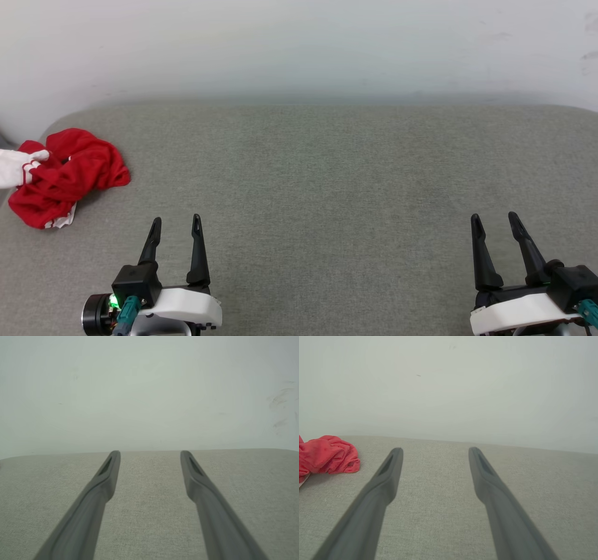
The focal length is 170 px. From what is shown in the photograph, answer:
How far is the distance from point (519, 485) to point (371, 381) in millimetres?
563

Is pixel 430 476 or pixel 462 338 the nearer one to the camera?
pixel 430 476

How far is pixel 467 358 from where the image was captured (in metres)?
0.527

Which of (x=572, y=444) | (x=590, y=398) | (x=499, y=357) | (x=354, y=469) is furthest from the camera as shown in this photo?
(x=572, y=444)

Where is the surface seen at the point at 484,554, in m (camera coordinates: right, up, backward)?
(0.044, -0.133, -0.212)

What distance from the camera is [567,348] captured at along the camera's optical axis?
50.8 cm

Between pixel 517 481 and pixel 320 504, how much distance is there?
0.347 m

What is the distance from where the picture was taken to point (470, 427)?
0.640 meters

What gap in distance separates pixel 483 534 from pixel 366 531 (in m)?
0.208

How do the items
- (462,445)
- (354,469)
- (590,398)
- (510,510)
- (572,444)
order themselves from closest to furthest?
(510,510) → (354,469) → (462,445) → (590,398) → (572,444)

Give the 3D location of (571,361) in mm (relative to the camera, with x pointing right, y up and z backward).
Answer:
(396, 281, -526)

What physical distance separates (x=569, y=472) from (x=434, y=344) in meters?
0.513

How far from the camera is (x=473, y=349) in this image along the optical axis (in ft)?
1.690

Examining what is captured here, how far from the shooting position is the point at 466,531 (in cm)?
23.5

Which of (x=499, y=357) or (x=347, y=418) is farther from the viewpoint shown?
(x=347, y=418)

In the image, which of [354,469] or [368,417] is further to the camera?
[368,417]

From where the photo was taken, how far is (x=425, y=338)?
500mm

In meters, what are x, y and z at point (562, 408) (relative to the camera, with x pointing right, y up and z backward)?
(0.408, 0.140, -0.600)

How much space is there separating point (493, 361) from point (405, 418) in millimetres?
367

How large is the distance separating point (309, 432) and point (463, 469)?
70.6 cm

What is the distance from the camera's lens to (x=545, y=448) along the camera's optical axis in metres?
0.676

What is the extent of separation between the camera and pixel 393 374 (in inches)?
21.81

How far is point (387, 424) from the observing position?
2.103 ft
